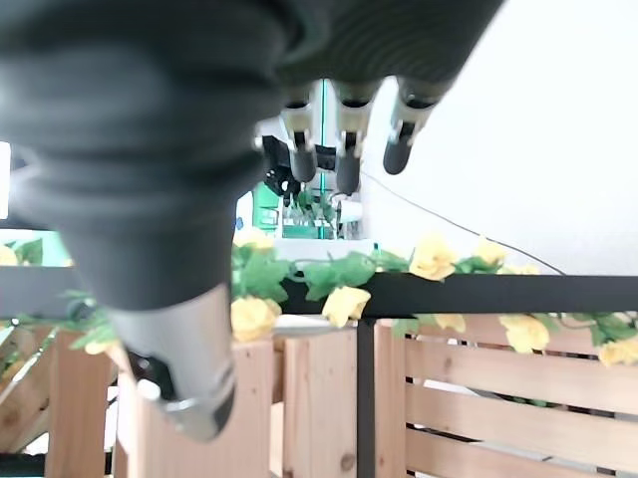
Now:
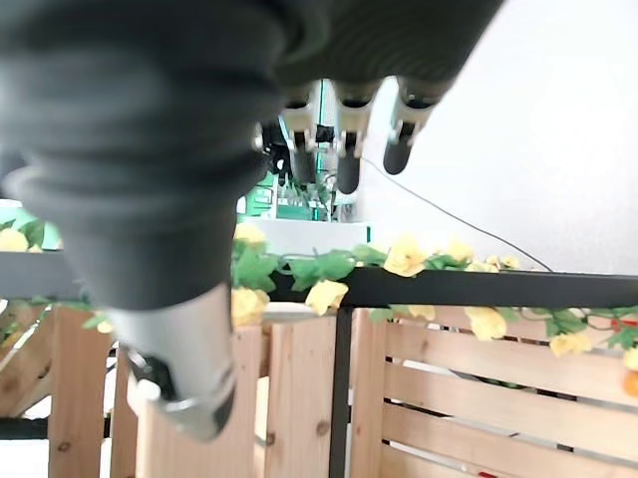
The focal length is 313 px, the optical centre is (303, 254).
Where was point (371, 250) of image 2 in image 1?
[390, 255]
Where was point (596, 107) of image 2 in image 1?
[602, 112]
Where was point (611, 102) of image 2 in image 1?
[617, 106]
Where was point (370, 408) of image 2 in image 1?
[392, 436]
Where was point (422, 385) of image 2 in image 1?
[445, 408]
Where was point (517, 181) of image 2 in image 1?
[526, 191]
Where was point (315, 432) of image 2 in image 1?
[339, 467]
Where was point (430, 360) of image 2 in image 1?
[454, 380]
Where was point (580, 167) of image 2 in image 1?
[591, 173]
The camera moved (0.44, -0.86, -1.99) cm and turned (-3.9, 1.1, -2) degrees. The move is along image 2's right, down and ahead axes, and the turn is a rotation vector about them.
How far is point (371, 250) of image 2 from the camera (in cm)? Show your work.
In image 1: (390, 255)
Lens distortion: small
Without the rotation = (390, 255) rotated by (3.9, -1.1, 2) degrees = (384, 237)
Shift in x = 384 - 371 = 13 px
Pixels from centre = 384 - 303 = 81 px
Depth = (focal length × move right - pixels from centre × move ahead) / shift = (313 × 0.44 - 81 × (-1.99)) / 13 = (137.72 - (-161.19)) / 13 = 298.91 / 13 = 23.0 cm
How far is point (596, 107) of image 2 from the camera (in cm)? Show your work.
In image 1: (602, 112)
Lens distortion: small
Without the rotation = (602, 112) rotated by (3.9, -1.1, 2) degrees = (605, 99)
Shift in x = 605 - 596 = 9 px, too small to triangulate
Depth by eye ≈ 83.7 cm
